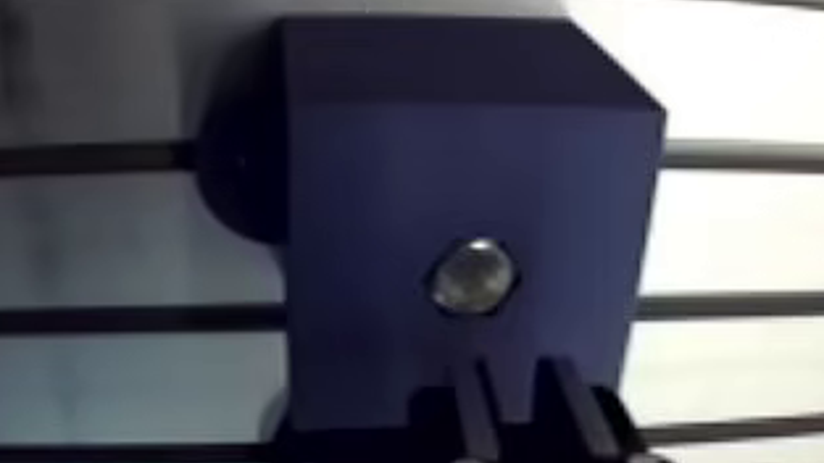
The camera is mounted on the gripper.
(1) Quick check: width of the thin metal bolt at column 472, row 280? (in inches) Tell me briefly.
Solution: 0.7 inches wide.
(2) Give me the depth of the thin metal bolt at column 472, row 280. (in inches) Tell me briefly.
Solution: Estimated at 8.1 inches.
